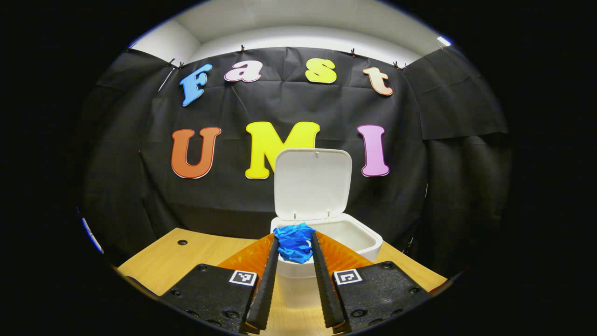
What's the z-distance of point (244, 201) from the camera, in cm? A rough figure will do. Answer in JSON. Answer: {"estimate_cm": 61}
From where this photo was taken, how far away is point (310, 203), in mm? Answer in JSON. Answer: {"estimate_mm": 350}
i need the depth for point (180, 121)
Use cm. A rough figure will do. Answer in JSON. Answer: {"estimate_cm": 56}
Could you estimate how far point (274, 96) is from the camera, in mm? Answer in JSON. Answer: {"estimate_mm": 650}
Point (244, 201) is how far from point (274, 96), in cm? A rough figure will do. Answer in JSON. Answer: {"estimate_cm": 58}
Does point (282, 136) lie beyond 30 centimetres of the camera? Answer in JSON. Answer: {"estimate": true}
